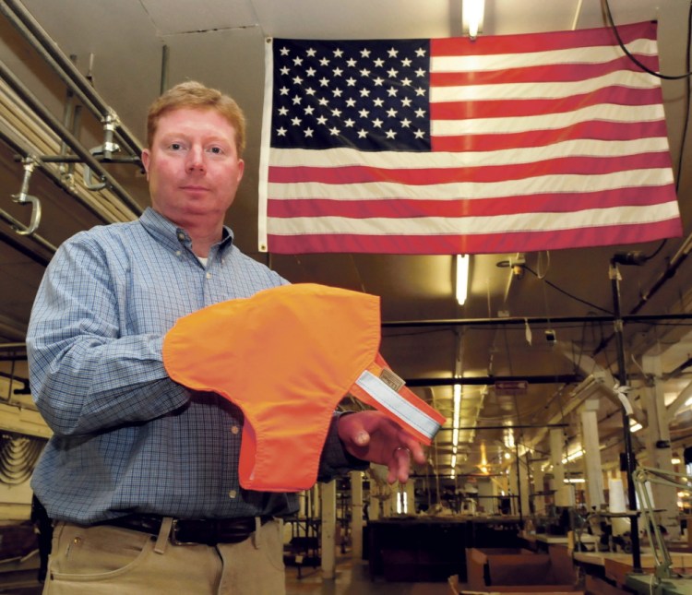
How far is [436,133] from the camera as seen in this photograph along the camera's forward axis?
406 cm

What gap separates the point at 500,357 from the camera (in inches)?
573

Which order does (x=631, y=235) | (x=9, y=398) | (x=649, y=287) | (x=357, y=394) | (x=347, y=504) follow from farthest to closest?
(x=347, y=504) > (x=9, y=398) > (x=649, y=287) > (x=631, y=235) > (x=357, y=394)

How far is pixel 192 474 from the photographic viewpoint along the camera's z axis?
132 cm

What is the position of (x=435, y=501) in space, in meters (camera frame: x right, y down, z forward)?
(4.42, 10.13, 33.44)

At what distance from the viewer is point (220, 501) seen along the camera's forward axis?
1331 mm

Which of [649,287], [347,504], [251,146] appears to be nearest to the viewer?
[251,146]

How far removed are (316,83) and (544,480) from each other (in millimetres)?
45298

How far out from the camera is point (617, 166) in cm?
389

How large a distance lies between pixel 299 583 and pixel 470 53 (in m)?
11.2

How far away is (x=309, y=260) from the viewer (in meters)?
8.77

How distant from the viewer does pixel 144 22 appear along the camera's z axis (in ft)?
14.8

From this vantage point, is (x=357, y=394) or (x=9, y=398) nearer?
(x=357, y=394)

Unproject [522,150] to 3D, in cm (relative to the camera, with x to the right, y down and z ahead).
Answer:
(103, -86, 393)

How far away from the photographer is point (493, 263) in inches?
352

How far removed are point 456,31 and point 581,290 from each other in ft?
21.3

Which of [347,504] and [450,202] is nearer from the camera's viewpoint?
[450,202]

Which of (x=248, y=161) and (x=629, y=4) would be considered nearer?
(x=629, y=4)

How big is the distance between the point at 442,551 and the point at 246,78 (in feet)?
40.7

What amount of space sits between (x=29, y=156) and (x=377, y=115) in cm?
208

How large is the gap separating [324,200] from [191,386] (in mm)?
2919

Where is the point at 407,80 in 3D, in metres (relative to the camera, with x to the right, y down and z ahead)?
(0.38, -1.35, 4.19)

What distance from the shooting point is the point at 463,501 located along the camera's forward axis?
26.4 meters
